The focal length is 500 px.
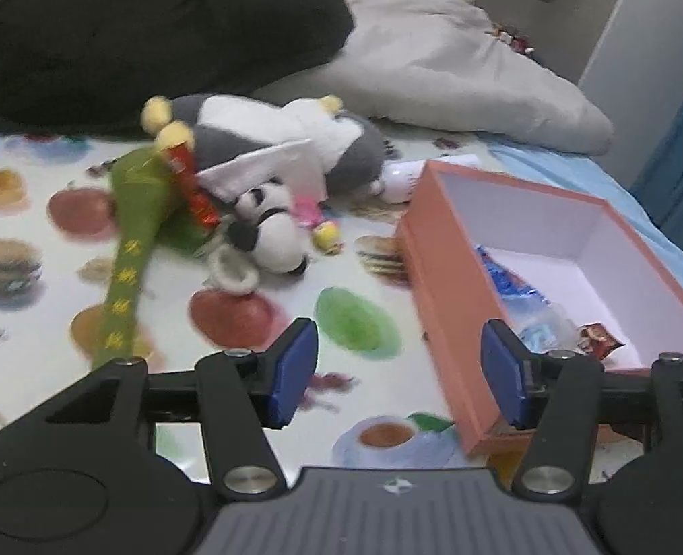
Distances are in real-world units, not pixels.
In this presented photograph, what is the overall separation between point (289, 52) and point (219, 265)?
0.38 metres

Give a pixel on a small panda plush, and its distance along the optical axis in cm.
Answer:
[267,228], 50.6 cm

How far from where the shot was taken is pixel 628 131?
211.5 cm

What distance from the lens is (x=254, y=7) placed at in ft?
2.16

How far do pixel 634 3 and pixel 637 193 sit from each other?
3.579 feet

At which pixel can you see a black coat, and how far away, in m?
(133, 19), 0.611 m

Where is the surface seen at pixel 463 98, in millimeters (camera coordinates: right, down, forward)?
(231, -341, 902)

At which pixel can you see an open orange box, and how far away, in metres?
[456, 329], 0.474 metres

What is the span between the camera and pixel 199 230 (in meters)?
0.56

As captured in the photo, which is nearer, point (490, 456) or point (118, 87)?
point (490, 456)

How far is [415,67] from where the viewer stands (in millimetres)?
859

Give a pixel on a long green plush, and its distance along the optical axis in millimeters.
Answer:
(133, 248), 460 millimeters

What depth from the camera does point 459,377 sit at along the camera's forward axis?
45.4cm

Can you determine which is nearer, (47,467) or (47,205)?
(47,467)

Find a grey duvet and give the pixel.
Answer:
[456, 67]

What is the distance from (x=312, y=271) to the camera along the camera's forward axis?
0.57 m

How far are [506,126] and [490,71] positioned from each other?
0.33m

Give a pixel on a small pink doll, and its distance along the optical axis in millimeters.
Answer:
(314,218), 624 millimeters

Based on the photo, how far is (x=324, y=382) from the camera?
454mm

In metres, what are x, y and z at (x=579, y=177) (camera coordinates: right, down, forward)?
(0.539, -0.220, 1.039)

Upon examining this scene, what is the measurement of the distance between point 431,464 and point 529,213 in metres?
0.41

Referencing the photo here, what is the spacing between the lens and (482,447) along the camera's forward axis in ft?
1.37

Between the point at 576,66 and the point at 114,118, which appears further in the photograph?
the point at 576,66
